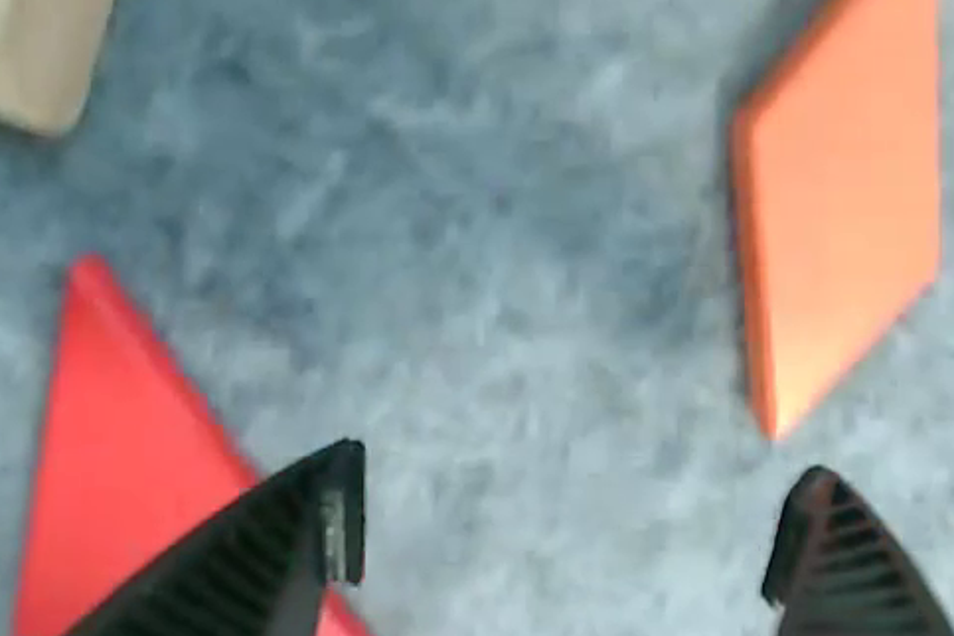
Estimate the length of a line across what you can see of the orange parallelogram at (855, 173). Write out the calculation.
Real size ≈ 2.9 cm
Opposite edges: (729, 175), (940, 172)
Size in the image = sqrt((940 - 729)^2 + (175 - 172)^2) = 211 px
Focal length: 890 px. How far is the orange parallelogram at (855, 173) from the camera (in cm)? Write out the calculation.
Depth = focal length * real size / size in the image = 890 * 2.9 / 211 = 12.2 cm
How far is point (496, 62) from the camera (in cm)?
12.6
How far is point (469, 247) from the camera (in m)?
0.133
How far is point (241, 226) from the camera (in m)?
0.131
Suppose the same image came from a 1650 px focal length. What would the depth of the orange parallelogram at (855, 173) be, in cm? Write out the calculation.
Depth = focal length * real size / size in the image = 1650 * 2.9 / 211 = 22.7 cm
